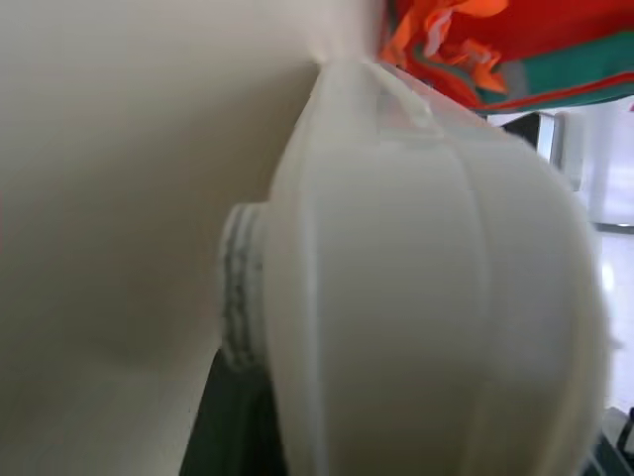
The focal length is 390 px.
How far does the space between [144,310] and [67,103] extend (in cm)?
4.2

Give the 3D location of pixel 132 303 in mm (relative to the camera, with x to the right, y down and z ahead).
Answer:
(-37, 13, 78)

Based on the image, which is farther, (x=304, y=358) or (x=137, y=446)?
(x=137, y=446)

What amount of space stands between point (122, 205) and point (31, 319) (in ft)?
0.079

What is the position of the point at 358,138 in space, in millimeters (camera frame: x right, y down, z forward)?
(7, -17, 67)

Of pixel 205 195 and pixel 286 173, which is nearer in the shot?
pixel 286 173

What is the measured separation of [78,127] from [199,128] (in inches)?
1.06

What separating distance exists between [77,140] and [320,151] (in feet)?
0.131

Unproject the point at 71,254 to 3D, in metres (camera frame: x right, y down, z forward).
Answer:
(-0.042, 0.003, 0.066)

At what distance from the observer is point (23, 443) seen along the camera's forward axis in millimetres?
64

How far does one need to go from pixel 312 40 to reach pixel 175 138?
69 millimetres

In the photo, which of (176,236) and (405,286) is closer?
(405,286)

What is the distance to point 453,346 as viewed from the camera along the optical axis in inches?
2.14

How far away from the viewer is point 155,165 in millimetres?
78

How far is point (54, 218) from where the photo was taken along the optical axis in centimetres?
6.2

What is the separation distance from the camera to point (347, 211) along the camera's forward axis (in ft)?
0.188

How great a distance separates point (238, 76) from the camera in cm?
9.4

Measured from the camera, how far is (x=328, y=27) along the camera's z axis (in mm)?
138

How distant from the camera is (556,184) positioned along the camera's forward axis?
6.3cm

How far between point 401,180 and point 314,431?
40 millimetres

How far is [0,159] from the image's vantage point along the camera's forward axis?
0.055m
